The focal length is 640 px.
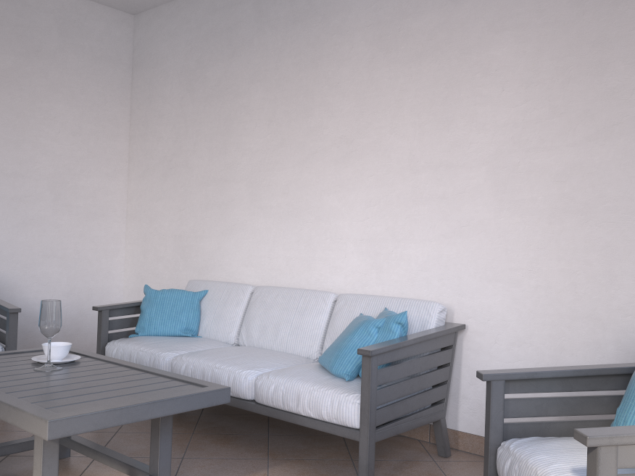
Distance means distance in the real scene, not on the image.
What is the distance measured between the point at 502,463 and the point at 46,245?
387cm

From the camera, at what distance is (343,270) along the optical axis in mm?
3808

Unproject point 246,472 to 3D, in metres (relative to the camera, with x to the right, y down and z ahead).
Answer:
(-0.31, 1.04, 2.85)

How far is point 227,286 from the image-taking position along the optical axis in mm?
4182

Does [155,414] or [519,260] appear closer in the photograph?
[155,414]

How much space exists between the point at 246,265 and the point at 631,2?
2.71 m

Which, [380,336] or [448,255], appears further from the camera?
[448,255]

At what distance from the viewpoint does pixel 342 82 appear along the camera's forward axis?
3.87 m

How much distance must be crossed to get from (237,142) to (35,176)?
1.57 metres

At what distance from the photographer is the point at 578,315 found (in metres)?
2.92

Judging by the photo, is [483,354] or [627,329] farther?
[483,354]

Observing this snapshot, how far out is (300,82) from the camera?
409cm

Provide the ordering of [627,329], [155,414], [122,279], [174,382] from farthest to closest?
[122,279], [627,329], [174,382], [155,414]

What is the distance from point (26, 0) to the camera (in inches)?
185

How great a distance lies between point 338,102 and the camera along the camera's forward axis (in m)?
3.89

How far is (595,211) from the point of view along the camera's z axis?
2883mm

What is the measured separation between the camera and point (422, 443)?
3375 millimetres

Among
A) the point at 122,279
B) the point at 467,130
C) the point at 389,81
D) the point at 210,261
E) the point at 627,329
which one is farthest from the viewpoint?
the point at 122,279

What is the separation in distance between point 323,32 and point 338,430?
2.43m

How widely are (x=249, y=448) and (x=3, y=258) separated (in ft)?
8.30

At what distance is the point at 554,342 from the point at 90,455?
2.13 meters

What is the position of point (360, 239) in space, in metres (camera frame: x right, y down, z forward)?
(0.25, 0.01, 3.74)

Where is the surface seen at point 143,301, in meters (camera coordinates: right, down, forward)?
(-1.14, 0.42, 4.20)
